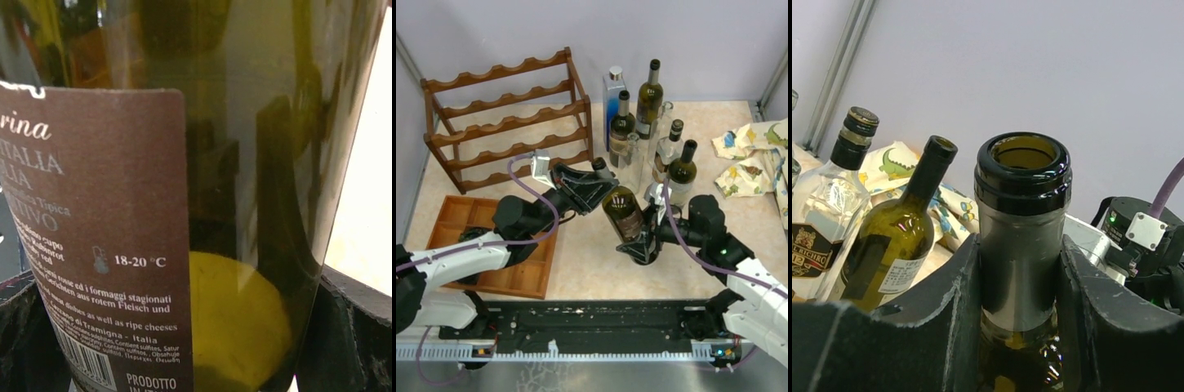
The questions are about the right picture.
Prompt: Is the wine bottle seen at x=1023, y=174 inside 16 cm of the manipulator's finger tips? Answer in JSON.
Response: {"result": true}

